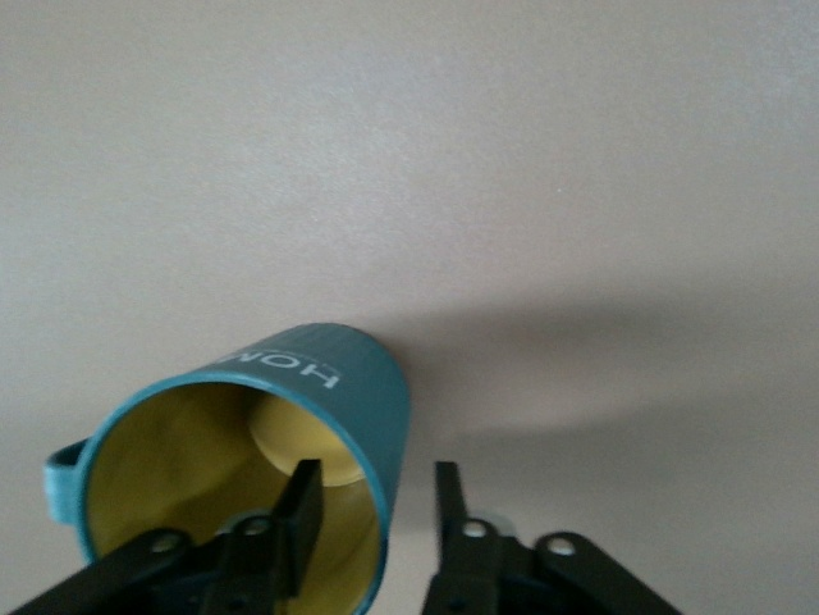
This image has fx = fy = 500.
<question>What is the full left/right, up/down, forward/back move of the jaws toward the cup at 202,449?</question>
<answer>left: 7 centimetres, up: 0 centimetres and forward: 2 centimetres</answer>
